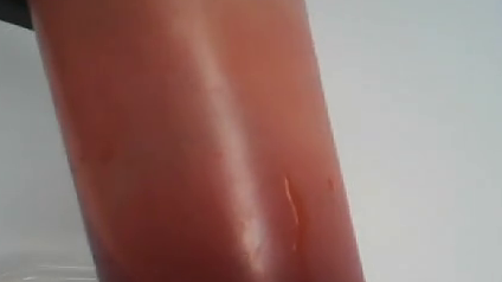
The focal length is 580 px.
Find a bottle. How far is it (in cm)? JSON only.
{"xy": [178, 45], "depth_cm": 12.6}
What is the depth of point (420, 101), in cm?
49.5
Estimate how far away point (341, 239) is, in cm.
14.2
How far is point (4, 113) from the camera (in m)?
0.354
